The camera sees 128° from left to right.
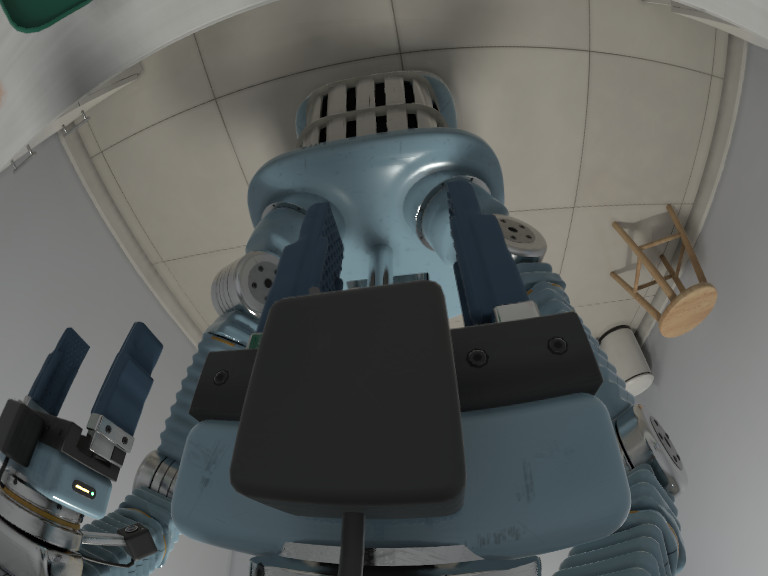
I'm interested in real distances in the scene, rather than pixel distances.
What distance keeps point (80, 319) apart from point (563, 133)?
188.9 centimetres

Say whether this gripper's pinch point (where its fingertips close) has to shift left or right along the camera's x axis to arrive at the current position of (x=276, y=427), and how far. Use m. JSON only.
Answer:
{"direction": "left", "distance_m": 0.018}

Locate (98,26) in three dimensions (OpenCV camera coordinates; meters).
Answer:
(-0.292, -0.267, 0.188)

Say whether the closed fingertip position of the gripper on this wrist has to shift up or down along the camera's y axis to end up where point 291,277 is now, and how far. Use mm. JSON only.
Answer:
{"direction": "down", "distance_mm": 29}

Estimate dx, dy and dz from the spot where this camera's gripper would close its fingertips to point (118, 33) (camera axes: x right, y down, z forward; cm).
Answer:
(-26.9, -22.1, 4.6)

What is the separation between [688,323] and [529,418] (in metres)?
1.505

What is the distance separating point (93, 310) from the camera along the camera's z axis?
1029 millimetres

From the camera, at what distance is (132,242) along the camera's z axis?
1.270m

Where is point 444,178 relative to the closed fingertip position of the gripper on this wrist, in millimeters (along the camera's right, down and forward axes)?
(98, -151, 395)

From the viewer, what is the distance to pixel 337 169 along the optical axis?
22.70 inches

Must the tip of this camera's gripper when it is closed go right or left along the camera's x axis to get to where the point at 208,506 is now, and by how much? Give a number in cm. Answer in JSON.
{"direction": "left", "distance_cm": 3.9}

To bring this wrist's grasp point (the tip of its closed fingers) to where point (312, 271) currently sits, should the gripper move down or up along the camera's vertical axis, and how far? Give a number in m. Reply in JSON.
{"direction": "down", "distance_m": 0.027}

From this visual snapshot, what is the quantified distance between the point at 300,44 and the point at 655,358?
88.27 inches

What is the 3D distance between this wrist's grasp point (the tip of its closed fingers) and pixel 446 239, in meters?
0.399

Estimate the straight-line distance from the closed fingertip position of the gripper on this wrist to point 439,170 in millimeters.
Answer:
460

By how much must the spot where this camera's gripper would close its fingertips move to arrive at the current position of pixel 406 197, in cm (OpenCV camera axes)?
(3.7, -13.1, 45.1)

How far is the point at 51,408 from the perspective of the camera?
17.0 centimetres

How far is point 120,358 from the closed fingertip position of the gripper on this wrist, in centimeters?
18.8

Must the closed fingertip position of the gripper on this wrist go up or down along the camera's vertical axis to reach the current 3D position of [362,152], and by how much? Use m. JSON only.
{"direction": "up", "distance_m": 0.200}

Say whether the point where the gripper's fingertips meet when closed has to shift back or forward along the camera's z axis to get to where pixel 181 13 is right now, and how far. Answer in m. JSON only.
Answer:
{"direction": "forward", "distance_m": 0.048}
